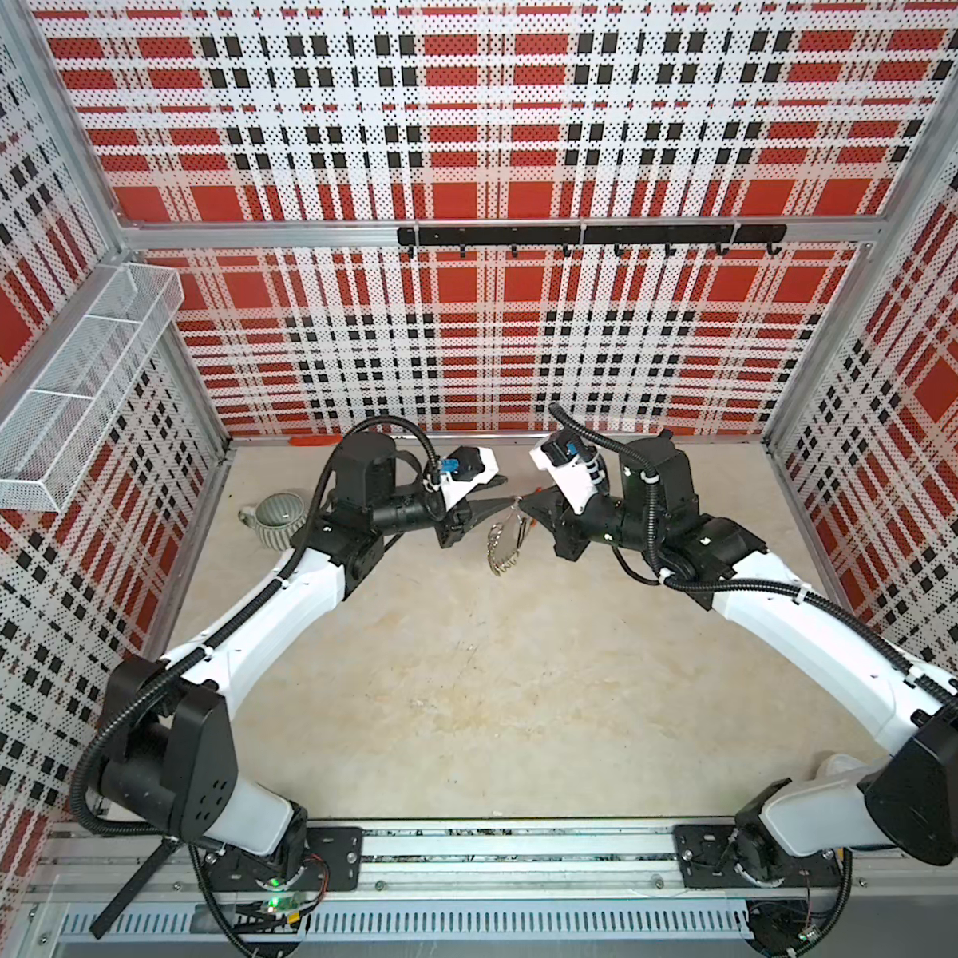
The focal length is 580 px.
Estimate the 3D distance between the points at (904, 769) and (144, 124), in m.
1.130
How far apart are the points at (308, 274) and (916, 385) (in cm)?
98.6
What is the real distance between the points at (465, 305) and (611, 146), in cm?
34.4
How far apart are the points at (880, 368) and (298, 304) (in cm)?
99.7
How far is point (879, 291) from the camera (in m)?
0.969
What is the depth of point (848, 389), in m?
1.048
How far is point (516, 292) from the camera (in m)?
1.041
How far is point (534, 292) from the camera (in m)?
1.037
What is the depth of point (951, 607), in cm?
82.3
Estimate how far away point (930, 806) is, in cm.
42.1
